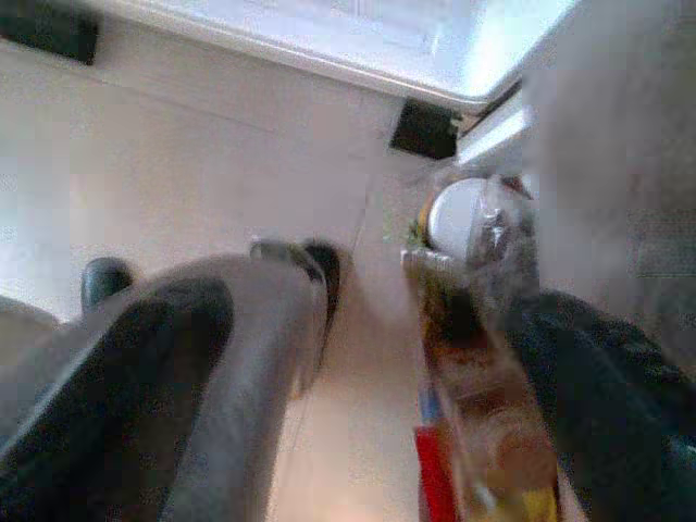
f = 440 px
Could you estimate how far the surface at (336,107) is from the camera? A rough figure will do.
roughly 62 cm
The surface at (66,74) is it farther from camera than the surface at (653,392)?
yes
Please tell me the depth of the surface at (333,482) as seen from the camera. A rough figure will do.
roughly 67 cm
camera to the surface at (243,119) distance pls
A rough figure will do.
roughly 62 cm
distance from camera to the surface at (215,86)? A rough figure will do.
roughly 62 cm
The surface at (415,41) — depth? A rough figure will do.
roughly 54 cm
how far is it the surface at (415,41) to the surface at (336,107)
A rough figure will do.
roughly 14 cm
